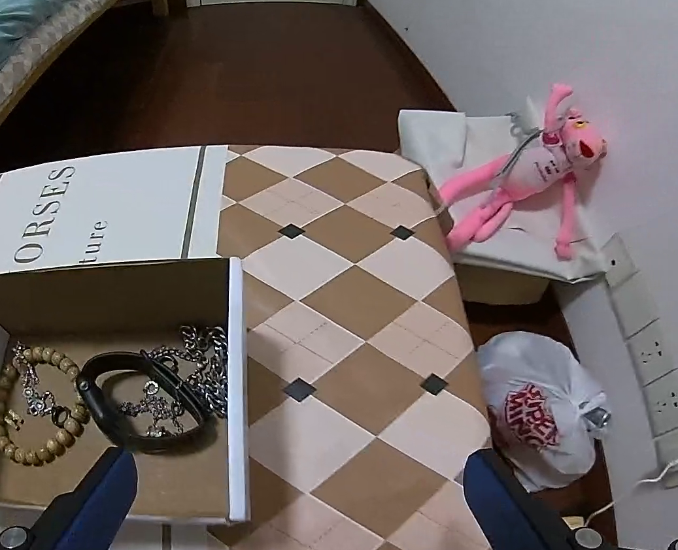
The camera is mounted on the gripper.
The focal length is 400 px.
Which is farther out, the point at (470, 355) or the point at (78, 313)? the point at (470, 355)
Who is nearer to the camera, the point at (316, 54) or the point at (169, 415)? the point at (169, 415)
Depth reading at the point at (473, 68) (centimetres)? roughly 102.3 cm
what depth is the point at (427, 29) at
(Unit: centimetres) roughly 126.4 cm
